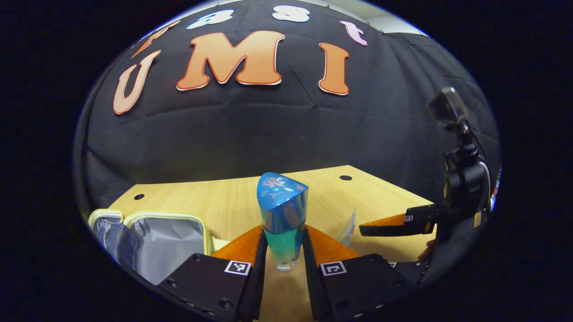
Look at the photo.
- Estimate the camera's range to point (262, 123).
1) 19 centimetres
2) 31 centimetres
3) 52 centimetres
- 3)
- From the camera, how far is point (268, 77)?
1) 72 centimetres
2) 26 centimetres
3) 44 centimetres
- 3)
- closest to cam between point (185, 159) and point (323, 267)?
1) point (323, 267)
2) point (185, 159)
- 1)
